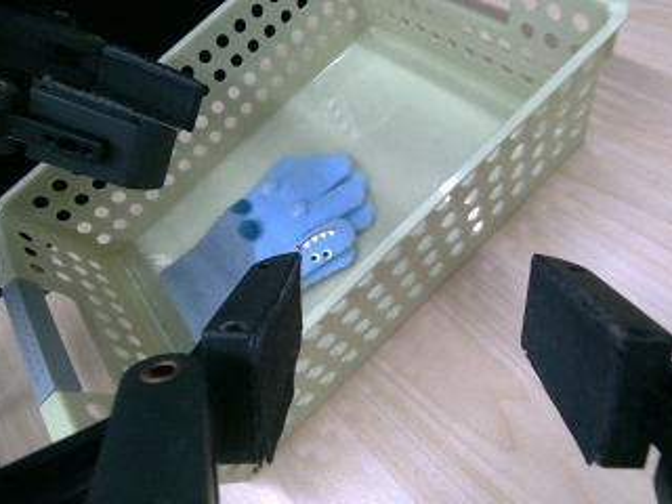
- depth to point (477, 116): 281mm
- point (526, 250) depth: 235mm
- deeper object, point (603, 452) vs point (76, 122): Point (76, 122)
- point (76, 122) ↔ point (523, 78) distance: 227mm
